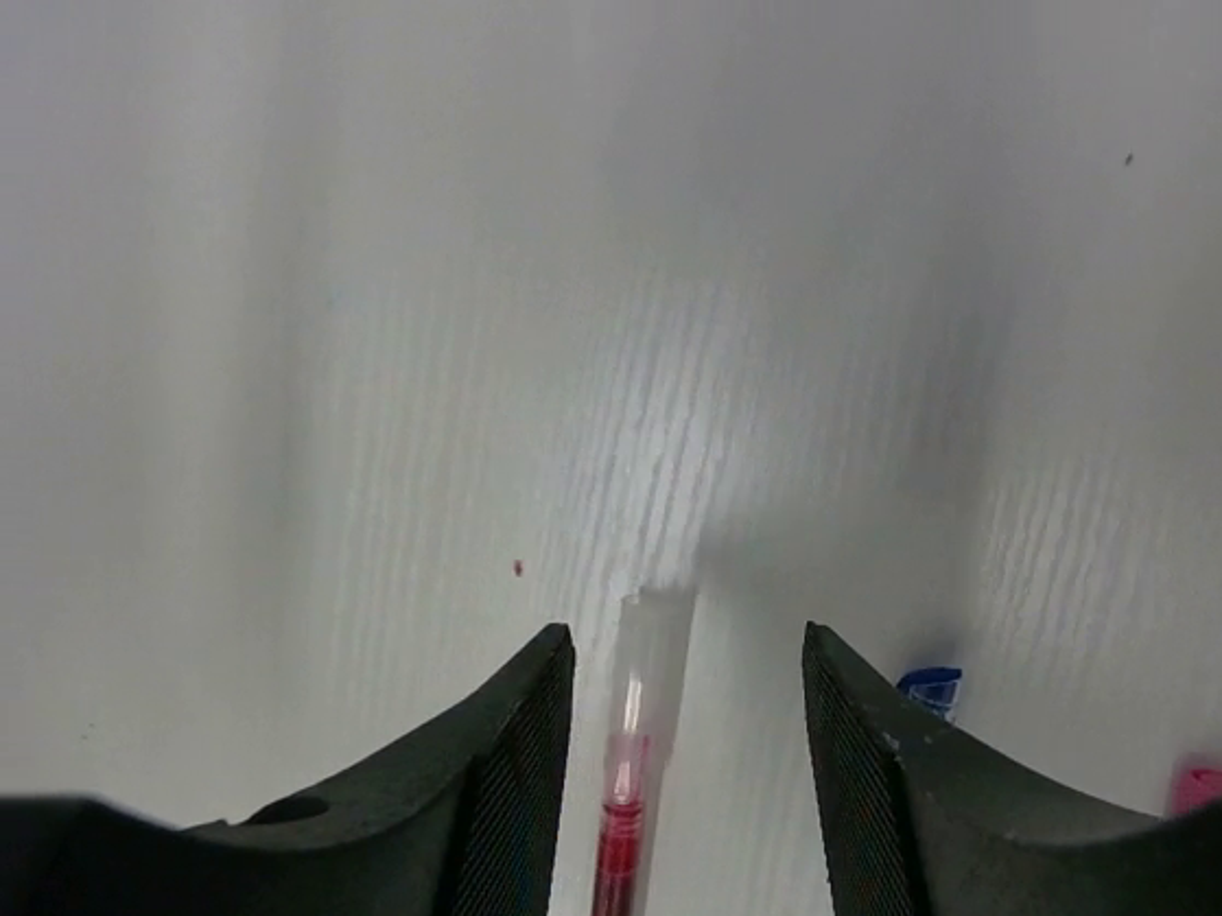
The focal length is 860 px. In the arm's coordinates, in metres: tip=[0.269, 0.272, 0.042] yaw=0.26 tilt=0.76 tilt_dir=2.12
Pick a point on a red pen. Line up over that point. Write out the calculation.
Red pen: pixel (619, 831)
Where the gripper would land: (727, 602)
Error right in the picture ≈ -0.025 m
Error up in the picture ≈ -0.055 m
Picture right, in the arm's axes = (cos(yaw), sin(yaw)) = (cos(0.26), sin(0.26)) = (0.966, 0.257)
Picture up, in the arm's axes = (-sin(yaw), cos(yaw)) = (-0.257, 0.966)
Move = error right × picture right + error up × picture up = -0.025 × (0.966, 0.257) + (-0.055) × (-0.257, 0.966) = (-0.010, -0.060) m
Goal = tip + move = (0.269, 0.272) + (-0.010, -0.060) = (0.259, 0.212) m
Distance to move = √((-0.010)² + (-0.060)²) = 0.061 m
Lined up to begin with (within 0.02 m)? 0.061 ≥ 0.02, so no
